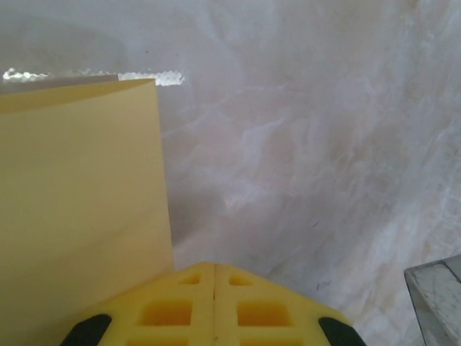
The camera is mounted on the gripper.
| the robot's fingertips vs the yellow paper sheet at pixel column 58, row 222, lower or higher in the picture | Lower. |
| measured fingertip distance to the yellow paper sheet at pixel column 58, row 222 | 4.8 centimeters. |
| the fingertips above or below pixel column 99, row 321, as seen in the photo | Above. |
